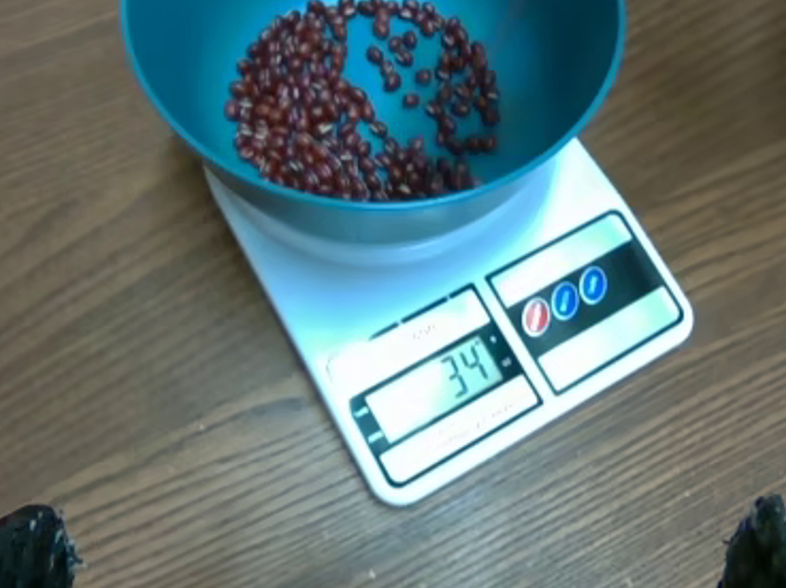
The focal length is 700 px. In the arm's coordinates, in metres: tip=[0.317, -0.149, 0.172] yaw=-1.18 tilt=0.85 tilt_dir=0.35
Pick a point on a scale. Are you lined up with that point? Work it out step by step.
Scale: at (290, 280)
Going straight down, the gripper lands at: (379, 574)
Error right in the image: about -0.039 m
Error up in the image: about 0.108 m
Image right, in the arm's axes = (cos(yaw), sin(yaw)) = (cos(-1.18), sin(-1.18)) = (0.381, -0.925)
Image up, in the arm's axes = (-sin(yaw), cos(yaw)) = (0.925, 0.381)
Move = error right * image right + error up * image up = -0.039 * (0.381, -0.925) + 0.108 * (0.925, 0.381) = (0.085, 0.077) m
Goal = tip + move = (0.317, -0.149) + (0.085, 0.077) = (0.402, -0.072) m
Length of the move = sqrt(0.085^2 + 0.077^2) = 0.115 m
Lined up (within 0.02 m)? 0.115 >= 0.02, so no
